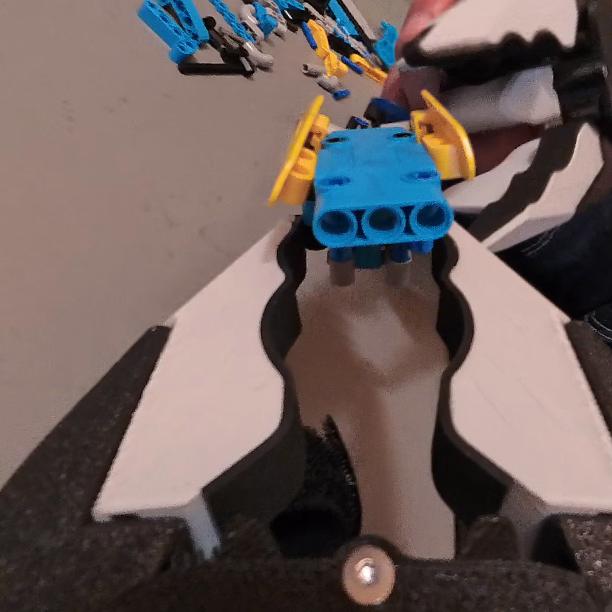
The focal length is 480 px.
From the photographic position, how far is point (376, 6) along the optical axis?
527mm

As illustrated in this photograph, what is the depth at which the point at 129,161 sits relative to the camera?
0.20 metres

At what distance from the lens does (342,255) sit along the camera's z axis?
12.8 cm

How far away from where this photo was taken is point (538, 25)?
0.15m

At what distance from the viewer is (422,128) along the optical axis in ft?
0.37

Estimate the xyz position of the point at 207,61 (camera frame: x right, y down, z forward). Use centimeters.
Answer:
(-5.1, -13.6, 26.3)

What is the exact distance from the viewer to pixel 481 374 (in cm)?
7.9

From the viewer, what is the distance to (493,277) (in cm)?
10.1

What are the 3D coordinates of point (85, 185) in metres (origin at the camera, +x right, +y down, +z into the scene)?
(-0.076, -0.045, 0.181)

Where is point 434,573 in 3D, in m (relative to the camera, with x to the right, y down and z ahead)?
(0.015, 0.028, 0.053)

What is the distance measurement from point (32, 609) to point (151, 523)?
13mm

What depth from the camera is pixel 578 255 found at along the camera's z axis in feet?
1.16

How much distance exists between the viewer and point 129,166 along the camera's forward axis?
0.20 metres
